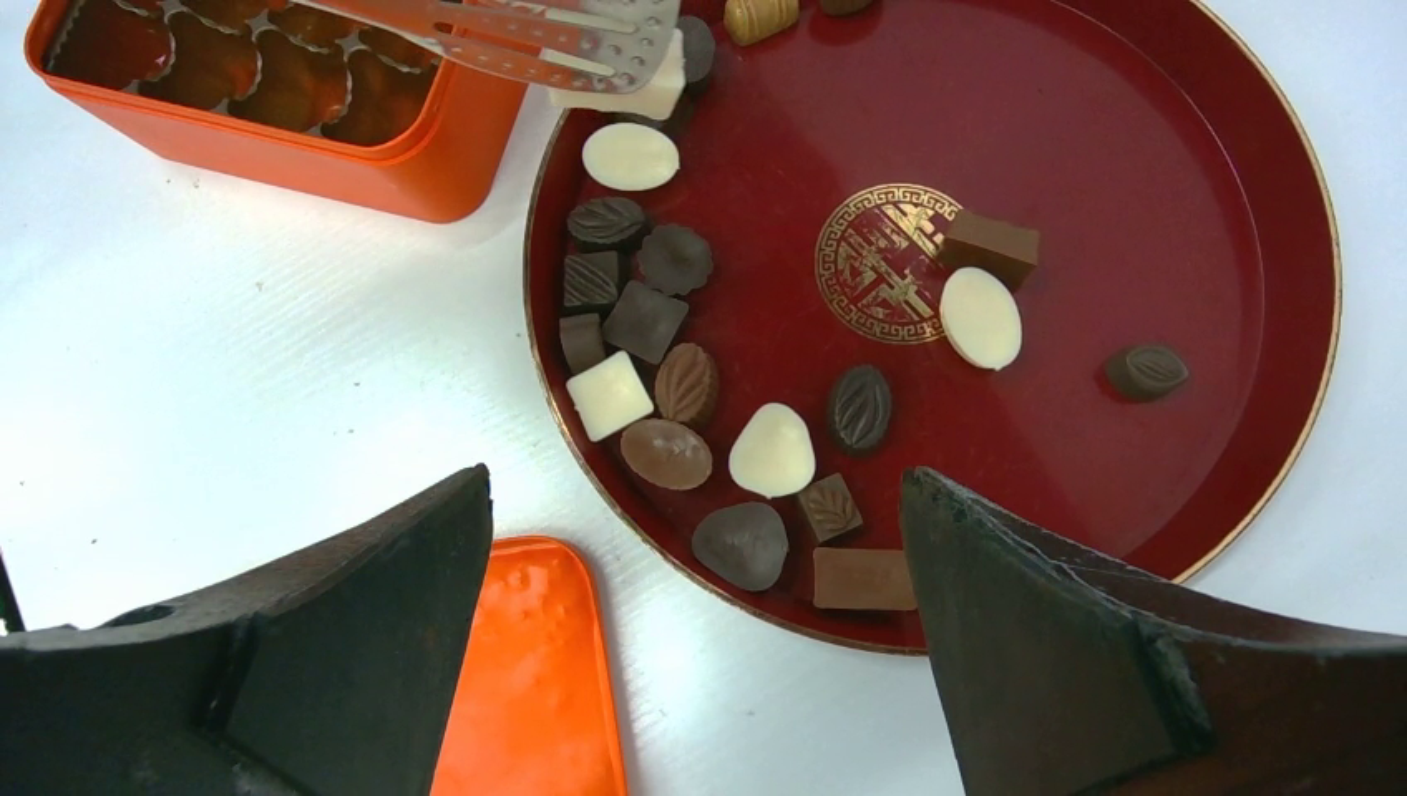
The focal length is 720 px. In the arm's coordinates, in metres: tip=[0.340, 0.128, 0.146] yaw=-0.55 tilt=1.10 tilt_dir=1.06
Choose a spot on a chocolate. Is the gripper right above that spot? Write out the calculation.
Chocolate: at (740, 534)
Going straight down, the gripper lands at: (718, 513)
Gap right in the picture ≈ 0.008 m
Gap up in the picture ≈ -0.008 m
Picture right, in the arm's axes = (cos(yaw), sin(yaw)) = (cos(-0.55), sin(-0.55)) = (0.853, -0.523)
Picture up, in the arm's axes = (-sin(yaw), cos(yaw)) = (0.523, 0.853)
Move = gap right × picture right + gap up × picture up = 0.008 × (0.853, -0.523) + (-0.008) × (0.523, 0.853) = (0.003, -0.011) m
Target = tip + move = (0.340, 0.128) + (0.003, -0.011) = (0.343, 0.117) m
Distance to move = √(0.003² + (-0.011)²) = 0.011 m
Lined up (within 0.02 m)? 0.011 < 0.02, so yes
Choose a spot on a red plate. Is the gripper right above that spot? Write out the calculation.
Red plate: at (1082, 116)
Going straight down, the gripper lands at: (718, 513)
Gap right in the picture ≈ 0.154 m
Gap up in the picture ≈ 0.166 m
Picture right, in the arm's axes = (cos(yaw), sin(yaw)) = (cos(-0.55), sin(-0.55)) = (0.853, -0.523)
Picture up, in the arm's axes = (-sin(yaw), cos(yaw)) = (0.523, 0.853)
Move = gap right × picture right + gap up × picture up = 0.154 × (0.853, -0.523) + 0.166 × (0.523, 0.853) = (0.218, 0.061) m
Target = tip + move = (0.340, 0.128) + (0.218, 0.061) = (0.558, 0.189) m
Distance to move = √(0.218² + 0.061²) = 0.226 m
Lined up (within 0.02 m)? 0.226 ≥ 0.02, so no
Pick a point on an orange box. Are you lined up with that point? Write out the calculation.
Orange box: at (422, 178)
Going straight down, the gripper lands at: (718, 513)
Gap right in the picture ≈ -0.118 m
Gap up in the picture ≈ 0.133 m
Picture right, in the arm's axes = (cos(yaw), sin(yaw)) = (cos(-0.55), sin(-0.55)) = (0.853, -0.523)
Picture up, in the arm's axes = (-sin(yaw), cos(yaw)) = (0.523, 0.853)
Move = gap right × picture right + gap up × picture up = -0.118 × (0.853, -0.523) + 0.133 × (0.523, 0.853) = (-0.031, 0.175) m
Target = tip + move = (0.340, 0.128) + (-0.031, 0.175) = (0.309, 0.303) m
Distance to move = √((-0.031)² + 0.175²) = 0.178 m
Lined up (within 0.02 m)? 0.178 ≥ 0.02, so no
